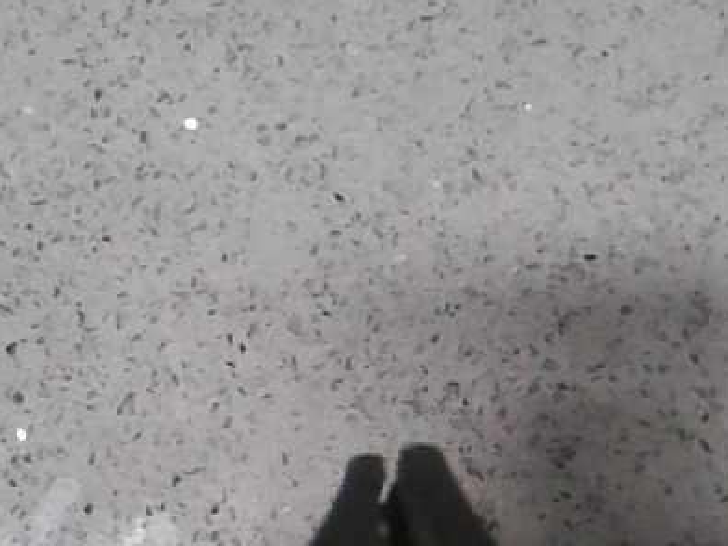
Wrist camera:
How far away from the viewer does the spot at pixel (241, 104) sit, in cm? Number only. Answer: 21.9
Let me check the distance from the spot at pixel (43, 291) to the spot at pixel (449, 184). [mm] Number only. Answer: 96
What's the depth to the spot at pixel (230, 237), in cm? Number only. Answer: 21.2
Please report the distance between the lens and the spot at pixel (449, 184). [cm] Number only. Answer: 21.6
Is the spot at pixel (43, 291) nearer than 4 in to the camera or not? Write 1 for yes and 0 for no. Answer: 0
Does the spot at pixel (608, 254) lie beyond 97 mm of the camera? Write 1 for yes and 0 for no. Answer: 1
